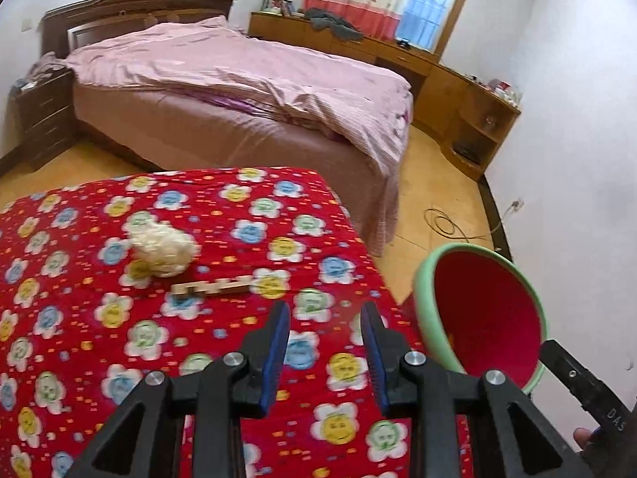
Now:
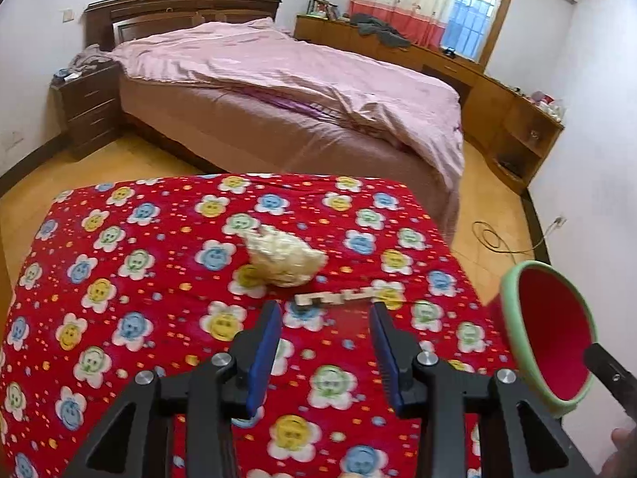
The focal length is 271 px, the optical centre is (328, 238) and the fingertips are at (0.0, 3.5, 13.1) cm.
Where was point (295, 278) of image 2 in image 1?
[172, 268]
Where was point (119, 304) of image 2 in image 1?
[40, 299]
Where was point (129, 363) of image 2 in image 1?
[44, 349]
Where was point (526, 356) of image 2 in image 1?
[440, 345]
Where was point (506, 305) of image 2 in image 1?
[418, 291]
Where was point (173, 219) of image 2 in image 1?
[86, 221]
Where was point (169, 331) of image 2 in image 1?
[72, 320]
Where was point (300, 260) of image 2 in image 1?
[173, 250]
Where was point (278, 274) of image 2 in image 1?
[156, 265]
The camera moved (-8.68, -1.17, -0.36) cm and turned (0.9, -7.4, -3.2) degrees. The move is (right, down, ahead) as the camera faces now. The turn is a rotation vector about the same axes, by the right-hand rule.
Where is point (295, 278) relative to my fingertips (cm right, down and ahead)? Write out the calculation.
Match in image 1: (172, 268)
Lens distortion: too large to triangulate
Estimated depth ~ 23.7 cm
Right of the camera = (x - centre x) * depth / focal length = (295 - 328) * 23.7 / 271 = -2.9 cm
Down from the camera = (y - centre y) * depth / focal length = (278 - 238) * 23.7 / 271 = 3.5 cm
From the fingertips = (right, down, depth) - fingertips = (-2.9, 3.5, 23.7) - (0.0, 3.5, 13.1) = (-2.9, 0.0, 10.6) cm
Between the fingers? no
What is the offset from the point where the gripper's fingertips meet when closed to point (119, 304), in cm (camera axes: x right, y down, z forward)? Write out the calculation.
Match in image 1: (40, 299)
Lens distortion: too large to triangulate
Estimated depth ~ 18.9 cm
Right of the camera ~ -19.3 cm
Down from the camera ~ 6.1 cm
From the fingertips = (right, down, depth) - fingertips = (-19.3, 6.1, 18.9) - (0.0, 3.5, 13.1) = (-19.3, 2.6, 5.8) cm
Between the fingers? no
